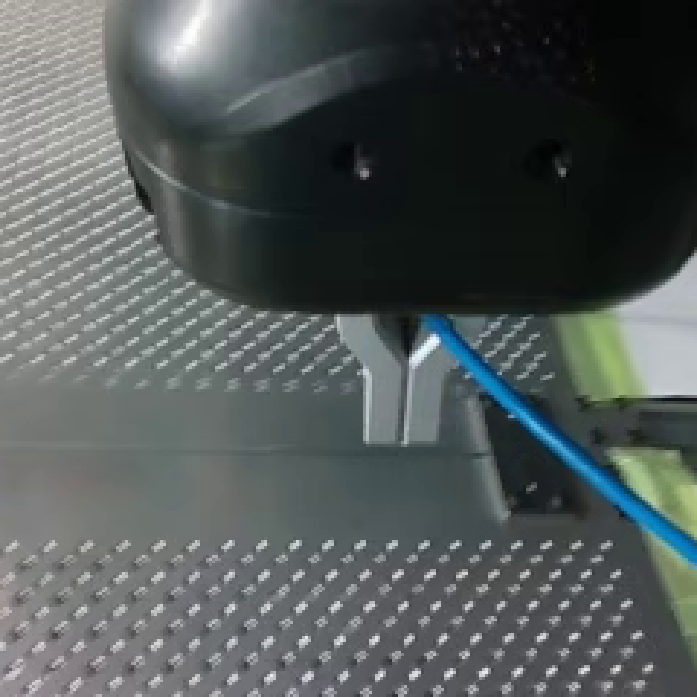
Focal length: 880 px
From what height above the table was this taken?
0.464m
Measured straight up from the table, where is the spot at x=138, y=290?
0.000m
